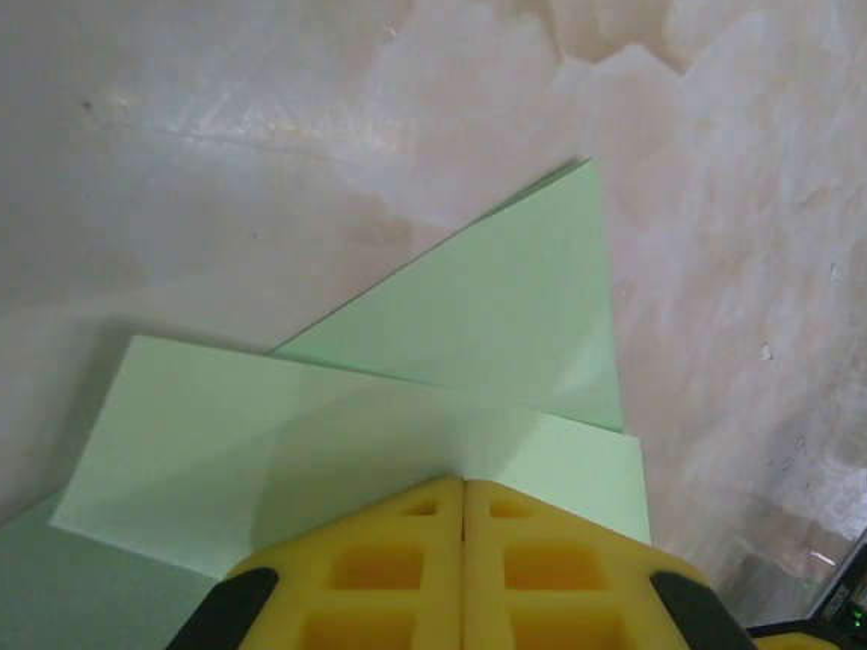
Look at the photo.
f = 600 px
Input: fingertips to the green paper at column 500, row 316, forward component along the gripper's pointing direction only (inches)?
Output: ~0.4 inches
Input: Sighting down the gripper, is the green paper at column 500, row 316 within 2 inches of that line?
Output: yes
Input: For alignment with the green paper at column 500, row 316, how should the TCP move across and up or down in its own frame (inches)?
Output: right by 0.2 inches / up by 1.1 inches
